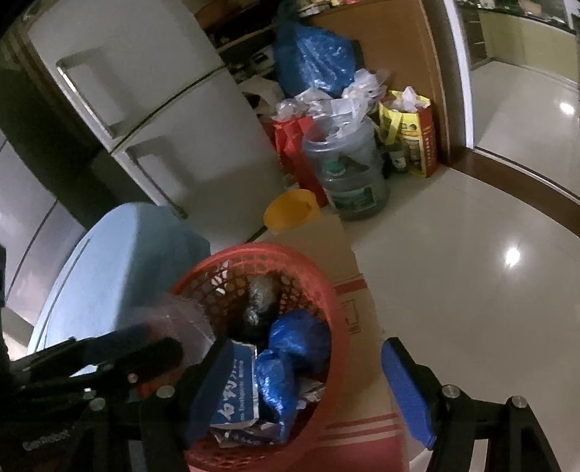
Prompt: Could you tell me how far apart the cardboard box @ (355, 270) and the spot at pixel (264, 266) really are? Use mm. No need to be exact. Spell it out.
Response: One hundred forty-three millimetres

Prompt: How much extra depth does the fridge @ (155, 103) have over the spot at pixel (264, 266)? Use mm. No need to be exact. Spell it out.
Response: Four hundred thirteen millimetres

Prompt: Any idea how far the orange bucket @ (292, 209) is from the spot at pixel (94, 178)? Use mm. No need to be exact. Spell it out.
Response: One thousand one hundred thirty-nine millimetres

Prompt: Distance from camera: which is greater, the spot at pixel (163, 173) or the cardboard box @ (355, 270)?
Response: The spot at pixel (163, 173)

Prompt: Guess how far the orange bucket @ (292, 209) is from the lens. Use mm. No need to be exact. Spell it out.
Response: Nine hundred thirteen millimetres

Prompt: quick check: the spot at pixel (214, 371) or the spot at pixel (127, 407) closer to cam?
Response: The spot at pixel (127, 407)

